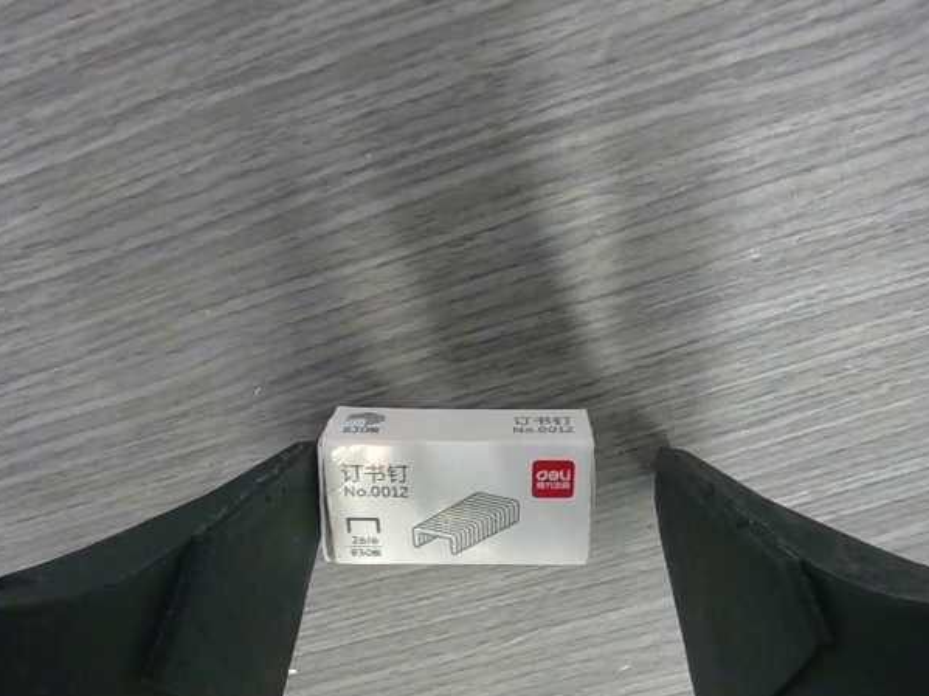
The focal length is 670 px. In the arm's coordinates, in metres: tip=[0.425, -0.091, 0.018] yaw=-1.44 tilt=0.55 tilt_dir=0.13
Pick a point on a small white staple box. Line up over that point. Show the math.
Small white staple box: at (458, 487)
Spot straight below the gripper: (489, 456)
Gap right in the image ≈ -0.006 m
Gap up in the image ≈ 0.002 m
Image right, in the arm's axes = (cos(yaw), sin(yaw)) = (cos(-1.44), sin(-1.44)) = (0.130, -0.991)
Image up, in the arm's axes = (-sin(yaw), cos(yaw)) = (0.991, 0.130)
Move = gap right × image right + gap up × image up = -0.006 × (0.130, -0.991) + 0.002 × (0.991, 0.130) = (0.001, 0.006) m
New position = tip + move = (0.425, -0.091) + (0.001, 0.006) = (0.426, -0.085) m
Length of the move = √(0.001² + 0.006²) = 0.006 m
Lined up to begin with (within 0.02 m)? 0.006 < 0.02, so yes
